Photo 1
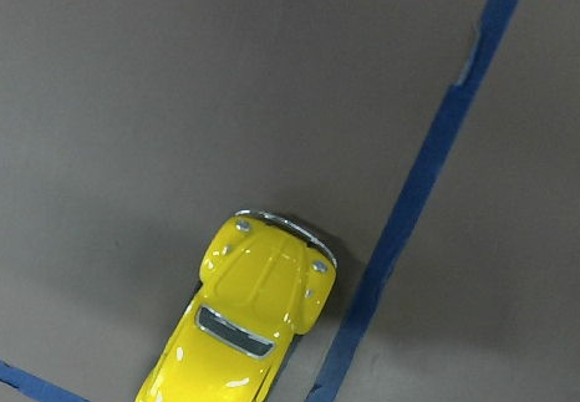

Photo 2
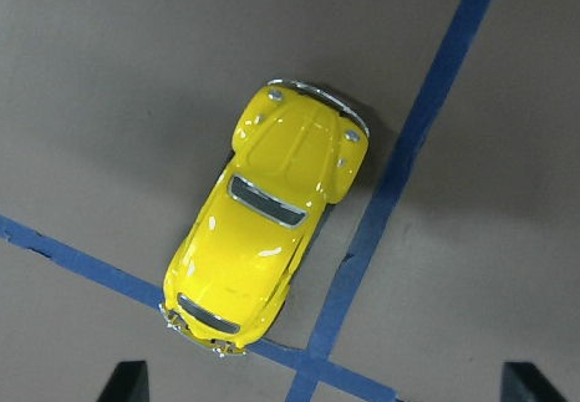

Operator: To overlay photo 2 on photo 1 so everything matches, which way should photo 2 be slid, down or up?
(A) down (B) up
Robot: A
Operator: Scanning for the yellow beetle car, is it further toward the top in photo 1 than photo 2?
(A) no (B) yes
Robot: A
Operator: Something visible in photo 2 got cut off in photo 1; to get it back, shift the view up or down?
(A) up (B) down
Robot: B
